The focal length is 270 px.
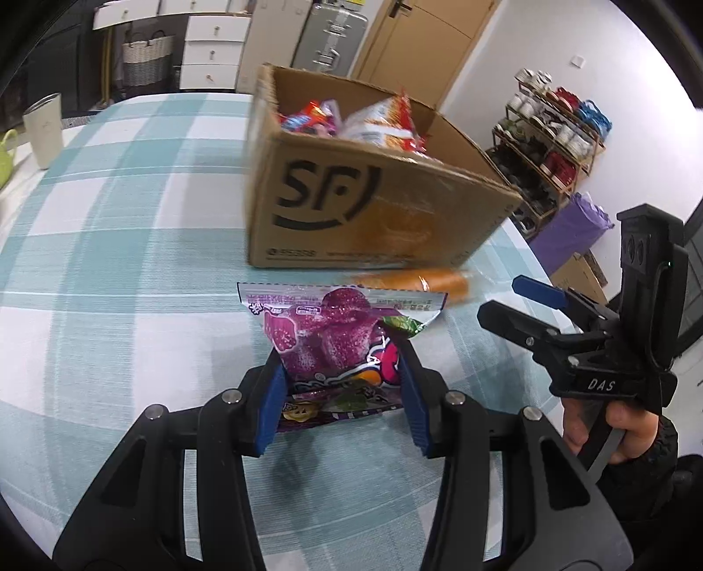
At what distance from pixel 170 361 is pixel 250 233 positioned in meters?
0.089

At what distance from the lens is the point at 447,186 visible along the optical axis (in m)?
0.150

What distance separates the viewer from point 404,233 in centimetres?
18.1

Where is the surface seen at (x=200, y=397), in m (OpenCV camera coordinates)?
(-0.077, 0.066, 0.120)

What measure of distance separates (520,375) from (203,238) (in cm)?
29.9

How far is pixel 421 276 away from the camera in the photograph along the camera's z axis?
19.9cm

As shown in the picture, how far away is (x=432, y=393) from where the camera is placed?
0.080 m

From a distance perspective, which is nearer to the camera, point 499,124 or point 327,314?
point 327,314

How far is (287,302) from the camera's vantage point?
0.364 feet

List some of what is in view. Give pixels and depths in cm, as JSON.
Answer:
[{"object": "cardboard box", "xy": [352, 211], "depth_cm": 15.3}, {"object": "purple gummy packet", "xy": [334, 343], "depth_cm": 9.9}, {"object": "checked tablecloth", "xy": [132, 264], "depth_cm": 14.6}]

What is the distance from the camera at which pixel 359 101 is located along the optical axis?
0.752 feet

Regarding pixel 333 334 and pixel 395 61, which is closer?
pixel 333 334

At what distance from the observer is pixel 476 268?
0.896 ft

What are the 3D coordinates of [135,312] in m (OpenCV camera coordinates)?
(-0.129, 0.024, 0.130)

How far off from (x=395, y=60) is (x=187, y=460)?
2.433 m

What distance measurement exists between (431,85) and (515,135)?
1040mm

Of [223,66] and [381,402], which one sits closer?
[381,402]

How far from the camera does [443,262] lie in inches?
9.16
